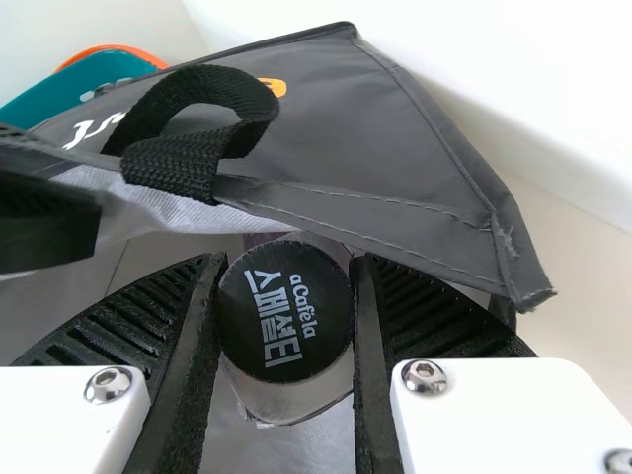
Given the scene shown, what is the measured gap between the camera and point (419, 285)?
0.098m

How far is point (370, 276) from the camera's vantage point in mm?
102

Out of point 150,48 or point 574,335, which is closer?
point 574,335

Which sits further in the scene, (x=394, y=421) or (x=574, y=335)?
(x=574, y=335)

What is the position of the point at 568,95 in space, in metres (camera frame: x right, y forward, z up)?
(0.184, 0.280, 0.103)

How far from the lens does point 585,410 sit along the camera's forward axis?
58 mm

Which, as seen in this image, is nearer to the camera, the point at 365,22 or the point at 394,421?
the point at 394,421

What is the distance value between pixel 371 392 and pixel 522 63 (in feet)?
1.011

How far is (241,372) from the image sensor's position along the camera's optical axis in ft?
0.338

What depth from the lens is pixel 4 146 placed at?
0.129m

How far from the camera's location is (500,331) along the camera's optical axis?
81 mm

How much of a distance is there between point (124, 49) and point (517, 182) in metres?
0.592

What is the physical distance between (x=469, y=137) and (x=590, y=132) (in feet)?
0.377

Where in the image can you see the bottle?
[296,389]

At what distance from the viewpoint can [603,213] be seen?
328 millimetres

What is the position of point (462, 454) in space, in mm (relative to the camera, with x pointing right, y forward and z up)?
(20, 52, -30)

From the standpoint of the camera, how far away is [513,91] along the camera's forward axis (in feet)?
1.020

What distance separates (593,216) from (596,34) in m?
0.164
